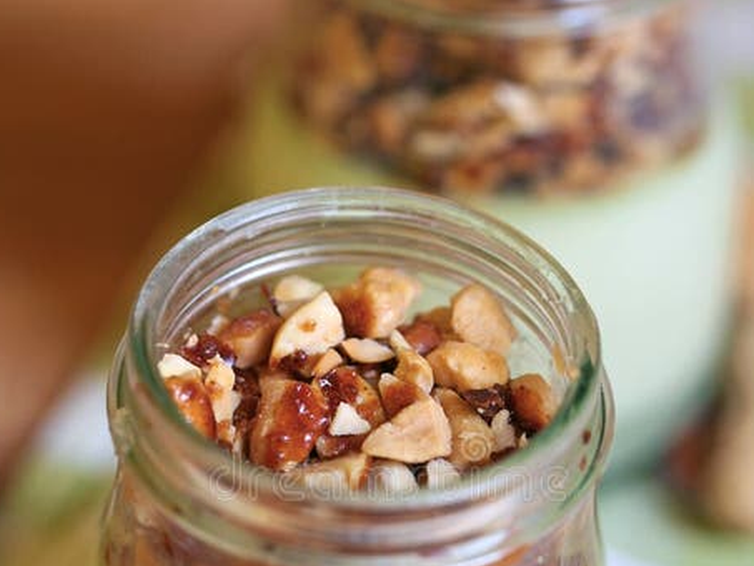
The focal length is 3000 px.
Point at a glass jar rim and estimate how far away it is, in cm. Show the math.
Position in the image: (355, 516)
Edges: (120, 352), (610, 431)
Size in the image = √((610 − 120)² + (431 − 352)²) = 496 px
True size ≈ 5.9 cm
Depth = focal length × true size ÷ size in the image = 3000 × 5.9 ÷ 496 = 35.7 cm
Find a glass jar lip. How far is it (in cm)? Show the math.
Position in the image: (365, 506)
Edges: (115, 362), (610, 422)
Size in the image = √((610 − 115)² + (422 − 362)²) = 499 px
True size ≈ 5.9 cm
Depth = focal length × true size ÷ size in the image = 3000 × 5.9 ÷ 499 = 35.5 cm
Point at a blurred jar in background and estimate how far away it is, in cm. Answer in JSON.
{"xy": [520, 29], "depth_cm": 44.2}
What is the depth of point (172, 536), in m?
0.365
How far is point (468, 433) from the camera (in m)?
0.370
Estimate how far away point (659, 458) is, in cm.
49.6
